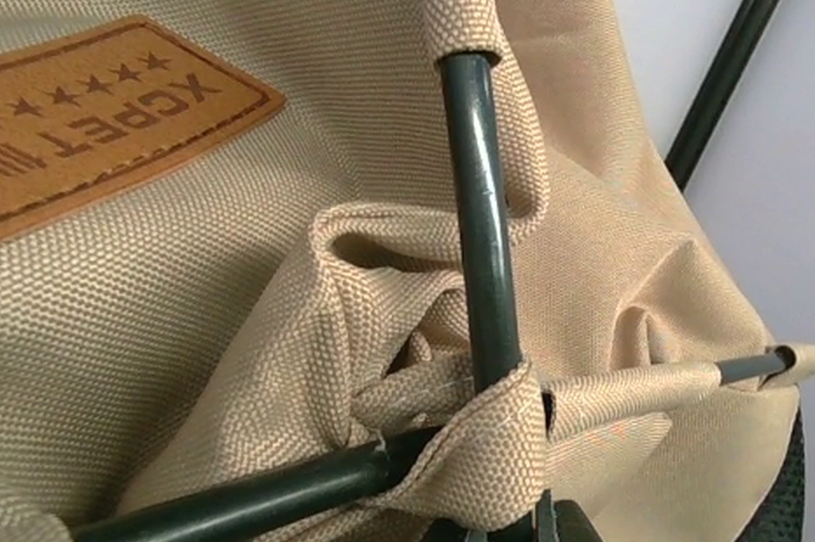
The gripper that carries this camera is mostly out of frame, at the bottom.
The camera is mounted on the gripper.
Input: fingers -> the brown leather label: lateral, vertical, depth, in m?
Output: 0.068 to the left, 0.051 up, 0.031 forward
